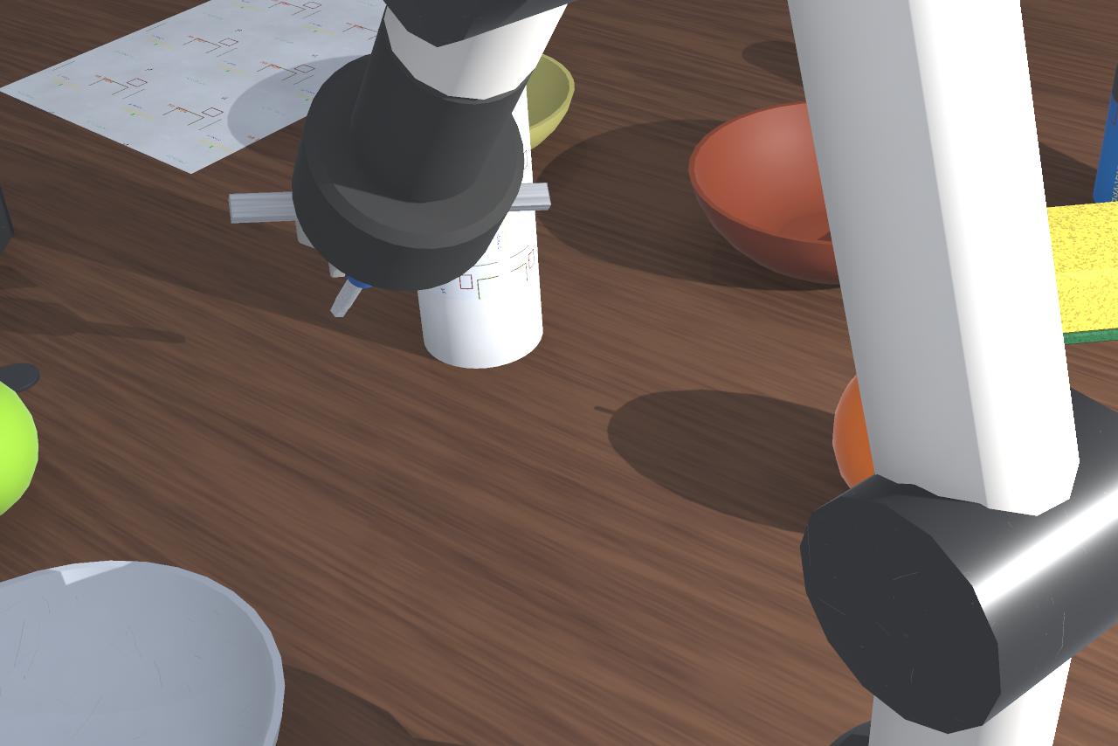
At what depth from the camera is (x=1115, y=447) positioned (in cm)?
38.4

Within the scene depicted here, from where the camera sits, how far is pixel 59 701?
1.798 feet

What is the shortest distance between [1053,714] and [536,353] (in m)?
0.368

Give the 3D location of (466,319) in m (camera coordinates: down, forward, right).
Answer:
(-0.025, 0.709, -0.044)

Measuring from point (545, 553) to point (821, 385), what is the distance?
0.551 ft

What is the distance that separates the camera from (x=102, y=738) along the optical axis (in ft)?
1.779

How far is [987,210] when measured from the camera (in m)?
0.338

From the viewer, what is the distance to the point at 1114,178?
0.772 meters

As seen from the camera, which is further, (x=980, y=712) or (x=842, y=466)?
(x=842, y=466)

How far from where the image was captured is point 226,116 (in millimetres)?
966

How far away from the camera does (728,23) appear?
1048 millimetres

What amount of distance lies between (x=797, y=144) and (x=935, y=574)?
50.9cm

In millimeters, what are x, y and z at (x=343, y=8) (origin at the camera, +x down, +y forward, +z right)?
(-270, 1105, -159)

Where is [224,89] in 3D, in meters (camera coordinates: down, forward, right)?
(-0.190, 1.000, -0.224)

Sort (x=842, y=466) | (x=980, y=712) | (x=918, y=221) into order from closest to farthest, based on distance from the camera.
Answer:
(x=918, y=221)
(x=980, y=712)
(x=842, y=466)

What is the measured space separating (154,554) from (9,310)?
0.229 meters

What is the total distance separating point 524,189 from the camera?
608mm

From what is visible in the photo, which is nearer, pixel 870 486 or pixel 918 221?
pixel 918 221

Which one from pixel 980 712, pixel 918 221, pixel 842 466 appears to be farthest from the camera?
pixel 842 466

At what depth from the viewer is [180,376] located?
733 mm

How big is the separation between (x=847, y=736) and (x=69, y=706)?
11.04 inches

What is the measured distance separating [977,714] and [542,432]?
337 mm

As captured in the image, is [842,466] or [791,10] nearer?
[791,10]
